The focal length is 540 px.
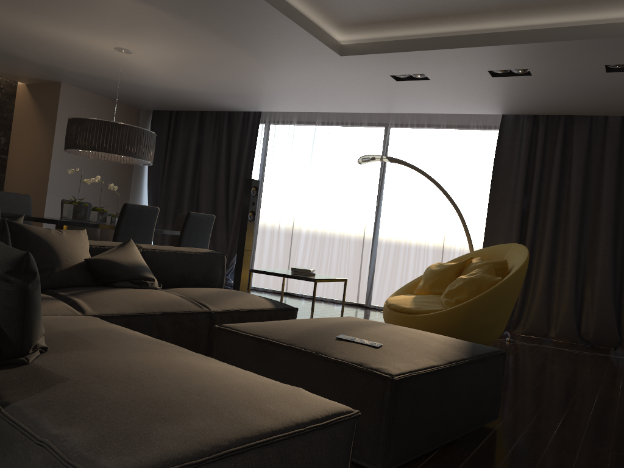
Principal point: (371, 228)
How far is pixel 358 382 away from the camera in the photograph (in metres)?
2.01

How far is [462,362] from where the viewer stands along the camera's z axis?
2.37 m

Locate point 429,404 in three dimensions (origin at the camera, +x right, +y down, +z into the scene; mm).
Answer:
(229, 693, 2107)

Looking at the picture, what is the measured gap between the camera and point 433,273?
16.1ft

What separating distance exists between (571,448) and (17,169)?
7.66 metres

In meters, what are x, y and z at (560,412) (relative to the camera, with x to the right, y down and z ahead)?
(1.10, 1.07, 3.12)

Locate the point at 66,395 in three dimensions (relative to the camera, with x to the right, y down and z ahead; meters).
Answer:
(-0.73, 0.40, 1.28)

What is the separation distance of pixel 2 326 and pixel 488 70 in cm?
424

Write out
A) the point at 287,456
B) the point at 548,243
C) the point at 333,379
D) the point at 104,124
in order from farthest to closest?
the point at 548,243 > the point at 104,124 > the point at 333,379 > the point at 287,456

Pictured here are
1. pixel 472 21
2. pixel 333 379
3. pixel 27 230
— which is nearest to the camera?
pixel 333 379

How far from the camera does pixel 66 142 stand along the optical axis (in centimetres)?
505

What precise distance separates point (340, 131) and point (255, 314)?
15.3 feet

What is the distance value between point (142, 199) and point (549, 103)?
6204mm

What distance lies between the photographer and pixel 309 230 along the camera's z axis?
750 centimetres

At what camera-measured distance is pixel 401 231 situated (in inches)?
276

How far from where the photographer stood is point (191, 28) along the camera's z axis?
455cm

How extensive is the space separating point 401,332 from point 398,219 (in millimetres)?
4519

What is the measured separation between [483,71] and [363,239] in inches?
121

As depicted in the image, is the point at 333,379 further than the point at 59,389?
Yes

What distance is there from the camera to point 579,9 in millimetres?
3844

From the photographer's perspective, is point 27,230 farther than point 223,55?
No

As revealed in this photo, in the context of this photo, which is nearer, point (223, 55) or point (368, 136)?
point (223, 55)

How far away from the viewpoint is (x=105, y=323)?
7.28 feet
